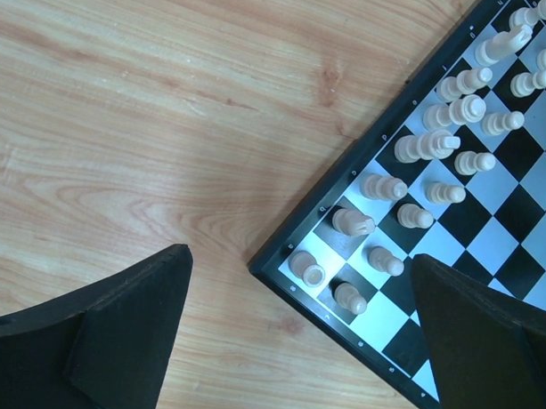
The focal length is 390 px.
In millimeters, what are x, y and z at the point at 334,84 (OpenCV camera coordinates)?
(42, -81, 260)

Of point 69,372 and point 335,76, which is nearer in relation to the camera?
point 69,372

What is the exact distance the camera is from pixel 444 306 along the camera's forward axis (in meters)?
0.11

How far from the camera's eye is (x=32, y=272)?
0.799 feet

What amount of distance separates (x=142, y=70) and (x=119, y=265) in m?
0.12

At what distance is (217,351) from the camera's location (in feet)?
0.86

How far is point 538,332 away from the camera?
68mm

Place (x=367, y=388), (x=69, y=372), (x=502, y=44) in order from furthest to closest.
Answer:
(x=367, y=388), (x=502, y=44), (x=69, y=372)

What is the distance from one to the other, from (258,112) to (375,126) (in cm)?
7.8

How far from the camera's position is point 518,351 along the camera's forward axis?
0.07 m

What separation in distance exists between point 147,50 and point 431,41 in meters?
0.19

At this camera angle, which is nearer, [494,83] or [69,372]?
[69,372]

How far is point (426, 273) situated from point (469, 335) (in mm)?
35

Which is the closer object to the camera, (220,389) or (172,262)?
(172,262)

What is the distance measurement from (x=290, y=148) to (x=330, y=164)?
30 millimetres

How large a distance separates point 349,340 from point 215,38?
218 mm

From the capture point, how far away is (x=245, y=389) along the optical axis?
0.27 m

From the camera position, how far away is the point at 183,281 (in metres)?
0.14

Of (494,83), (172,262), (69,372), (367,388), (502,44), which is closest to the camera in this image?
(69,372)

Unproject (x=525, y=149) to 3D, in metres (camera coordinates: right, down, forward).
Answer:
(0.183, -0.040, 0.264)

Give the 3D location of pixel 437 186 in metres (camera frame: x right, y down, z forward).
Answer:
(0.109, -0.012, 0.247)

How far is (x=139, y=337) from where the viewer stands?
10.6 cm

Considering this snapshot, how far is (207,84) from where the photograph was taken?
0.817 feet
